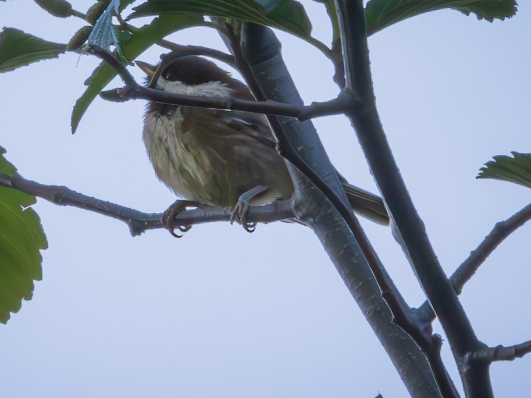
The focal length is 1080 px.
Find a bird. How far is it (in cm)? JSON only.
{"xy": [220, 148], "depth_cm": 43.0}
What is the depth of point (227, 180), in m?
0.428
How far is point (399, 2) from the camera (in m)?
0.249
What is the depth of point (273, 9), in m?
0.249
